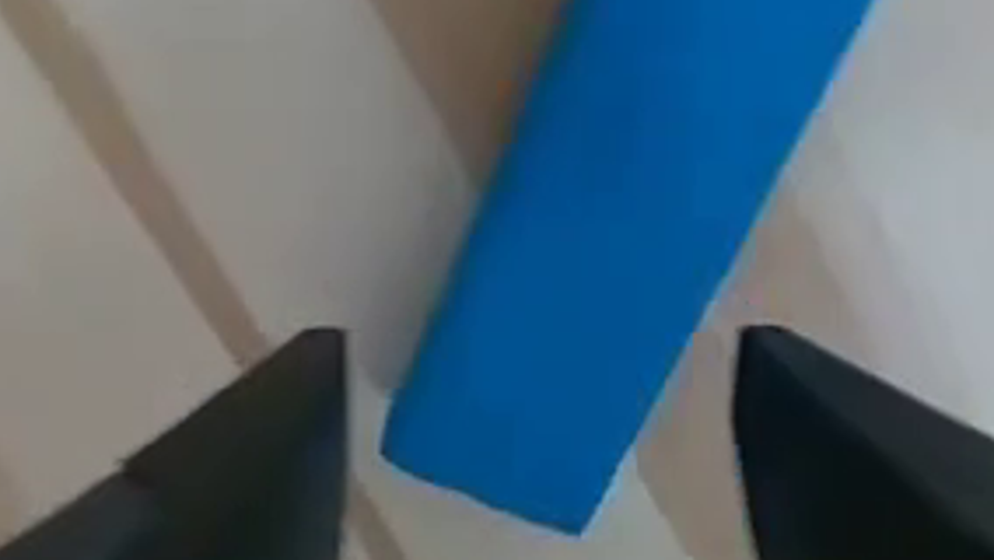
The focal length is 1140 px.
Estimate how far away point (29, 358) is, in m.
0.165
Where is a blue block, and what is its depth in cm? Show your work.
Position in the image: (656, 152)
Endpoints: (522, 113), (756, 215)
Size in pixels = √((756 - 522)² + (215 - 113)²) = 255 px
Actual size ≈ 2.9 cm
Depth = focal length · actual size / size in pixels = 1140 · 2.9 / 255 = 13.0 cm
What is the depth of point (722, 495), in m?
0.157
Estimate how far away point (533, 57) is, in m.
0.138
